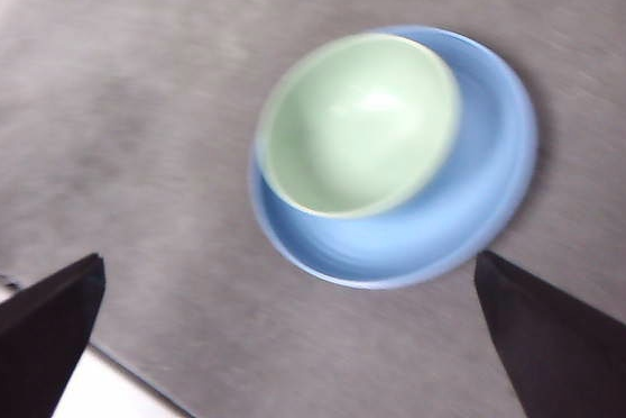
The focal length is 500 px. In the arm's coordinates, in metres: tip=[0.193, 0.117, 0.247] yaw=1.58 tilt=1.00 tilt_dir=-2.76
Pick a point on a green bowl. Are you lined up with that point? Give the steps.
Green bowl: at (356, 123)
Going straight down, the gripper lands at: (482, 374)
Gap right in the image ≈ -0.058 m
Gap up in the image ≈ 0.181 m
Image right, in the arm's axes = (cos(yaw), sin(yaw)) = (cos(1.58), sin(1.58)) = (-0.009, 1.000)
Image up, in the arm's axes = (-sin(yaw), cos(yaw)) = (-1.000, -0.009)
Move = gap right * image right + gap up * image up = -0.058 * (-0.009, 1.000) + 0.181 * (-1.000, -0.009) = (-0.180, -0.060) m
Target = tip + move = (0.193, 0.117) + (-0.180, -0.060) = (0.013, 0.057) m
Distance to move = sqrt((-0.180)^2 + (-0.060)^2) = 0.190 m
Lined up (within 0.02 m)? 0.190 >= 0.02, so no
